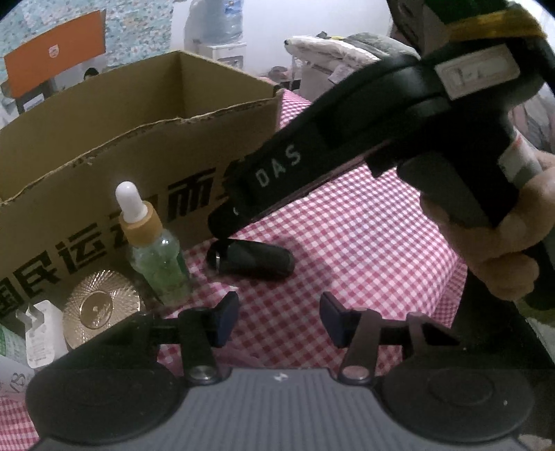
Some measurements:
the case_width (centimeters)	2.7
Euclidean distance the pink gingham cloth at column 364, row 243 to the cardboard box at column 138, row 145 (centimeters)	18.3
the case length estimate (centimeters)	6.3
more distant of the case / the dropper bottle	case
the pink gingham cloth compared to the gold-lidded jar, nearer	gold-lidded jar
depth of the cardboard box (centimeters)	11.0
